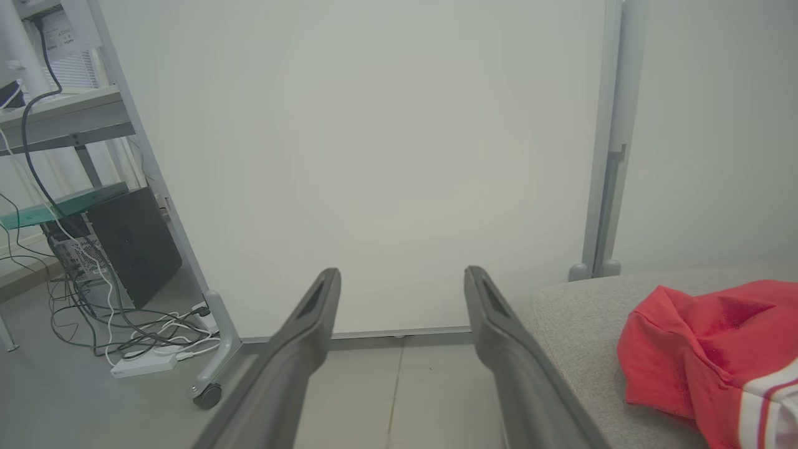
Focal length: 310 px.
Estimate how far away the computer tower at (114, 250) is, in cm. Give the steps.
Real size ≈ 46.6 cm
Endpoints: (95, 205), (140, 307)
Apparent size = √((140 − 95)² + (307 − 205)²) = 111 px
Depth = focal length × real size ÷ apparent size = 310 × 46.6 ÷ 111 = 130.1 cm
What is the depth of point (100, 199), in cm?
124.4
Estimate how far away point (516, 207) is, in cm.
68.5
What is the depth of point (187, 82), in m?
0.622
